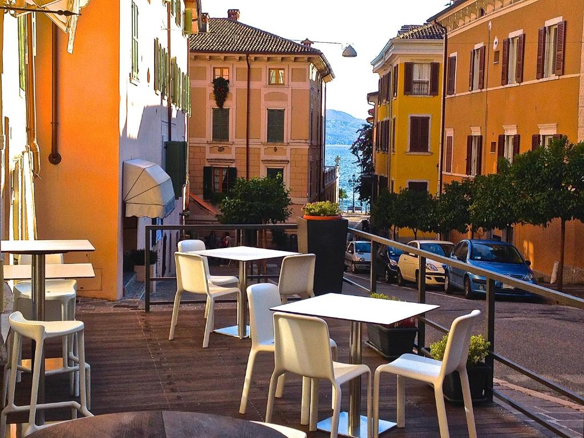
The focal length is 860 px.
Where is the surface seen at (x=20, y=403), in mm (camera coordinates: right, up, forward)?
(-1996, -1358, 6332)

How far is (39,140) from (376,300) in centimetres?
844

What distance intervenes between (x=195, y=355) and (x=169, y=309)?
8.76 ft

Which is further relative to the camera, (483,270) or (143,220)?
(143,220)

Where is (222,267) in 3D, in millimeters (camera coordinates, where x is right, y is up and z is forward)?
(-3017, -2106, 37156)

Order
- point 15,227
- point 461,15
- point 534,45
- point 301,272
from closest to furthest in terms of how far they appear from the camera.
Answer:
point 301,272 < point 15,227 < point 534,45 < point 461,15

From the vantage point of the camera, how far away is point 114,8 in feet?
44.2

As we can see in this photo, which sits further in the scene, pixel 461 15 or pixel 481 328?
pixel 461 15

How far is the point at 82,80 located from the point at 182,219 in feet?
59.7

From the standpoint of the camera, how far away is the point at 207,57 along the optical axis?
4456 centimetres

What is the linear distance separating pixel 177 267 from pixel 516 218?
16532 mm

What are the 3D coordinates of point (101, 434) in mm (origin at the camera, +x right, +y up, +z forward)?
(-673, -760, 3037)

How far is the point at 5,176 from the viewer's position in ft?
34.0

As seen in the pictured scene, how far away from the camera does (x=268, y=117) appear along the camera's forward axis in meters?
45.6

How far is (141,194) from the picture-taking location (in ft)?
47.1

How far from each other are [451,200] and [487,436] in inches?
916

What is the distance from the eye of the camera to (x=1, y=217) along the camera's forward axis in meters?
9.73

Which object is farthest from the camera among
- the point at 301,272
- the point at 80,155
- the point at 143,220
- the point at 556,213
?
the point at 556,213

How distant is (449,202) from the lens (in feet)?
93.6

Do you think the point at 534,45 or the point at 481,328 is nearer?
the point at 481,328

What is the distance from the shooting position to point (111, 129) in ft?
44.0

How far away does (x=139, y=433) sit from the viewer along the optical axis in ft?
9.95

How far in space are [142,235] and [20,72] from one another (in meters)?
6.15
